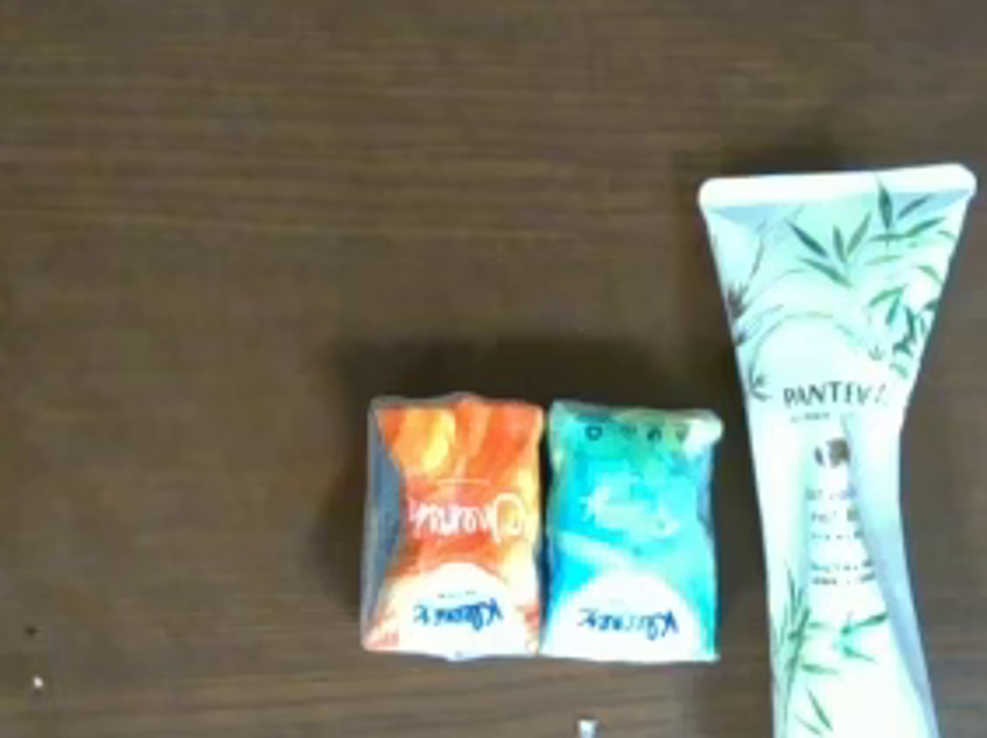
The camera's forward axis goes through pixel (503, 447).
- Taking the camera as the origin, where is the tube? Express it as x, y, z in inches along x right, y down, z forward.
= (3.7, -2.3, 12.7)
- What are the coordinates, in inches, of the orange tissue pack in a camera-centered frame with axes x right, y down, z forward?
= (-0.6, 0.4, 12.9)
- The camera defines the axes x right, y down, z forward. What's the position of the teal packet relative to it in inches?
= (1.4, 0.1, 12.8)
